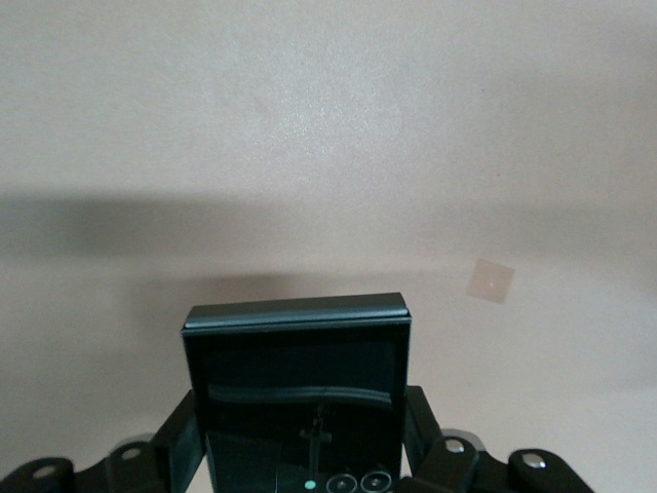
Q: distance camera the small black flip phone located at (299, 394)
Give it in centimetres.
A: 13.2 centimeters
Q: distance camera the surface at (597, 390)
Give it in centimetres.
A: 29.3 centimeters
Q: distance camera the surface at (501, 420)
Give it in centimetres.
A: 27.4 centimeters
